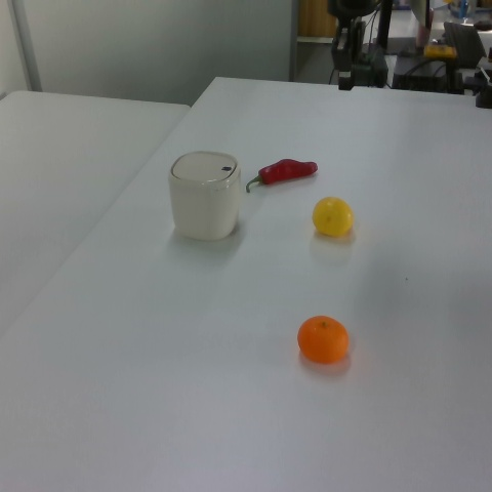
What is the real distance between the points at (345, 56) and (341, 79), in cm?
6.8
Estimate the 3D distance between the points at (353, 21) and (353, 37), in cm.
2.7
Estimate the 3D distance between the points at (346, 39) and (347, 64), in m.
0.04
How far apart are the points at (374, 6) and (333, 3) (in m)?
0.06
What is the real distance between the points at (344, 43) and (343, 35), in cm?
1.2
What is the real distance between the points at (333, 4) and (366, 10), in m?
0.05
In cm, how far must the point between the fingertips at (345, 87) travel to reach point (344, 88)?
0.9
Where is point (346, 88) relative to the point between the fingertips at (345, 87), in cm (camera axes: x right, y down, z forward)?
-0.1, 0.4, -0.9
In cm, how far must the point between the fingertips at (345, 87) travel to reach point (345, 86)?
1.8
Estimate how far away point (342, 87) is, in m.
1.04
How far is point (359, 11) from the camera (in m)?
0.94
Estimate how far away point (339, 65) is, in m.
1.00
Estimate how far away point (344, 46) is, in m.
0.96
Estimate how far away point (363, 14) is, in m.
0.95
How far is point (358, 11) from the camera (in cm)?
94.3
